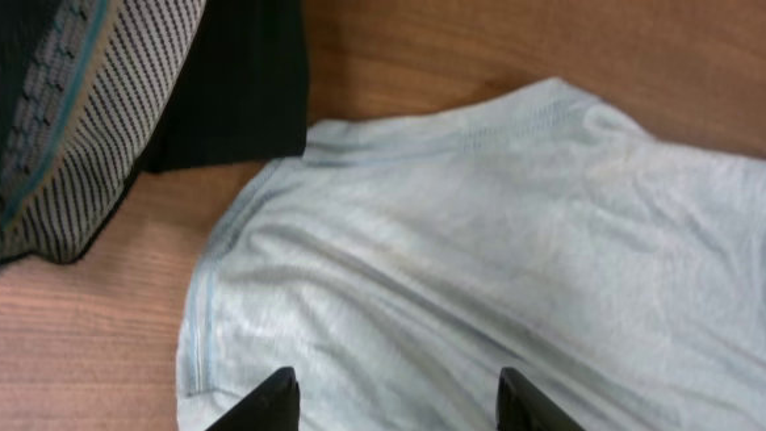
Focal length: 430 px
[request] What's the distance between the gripper's fingertips and the cloth at column 486, row 237?
[reply] About 146 mm
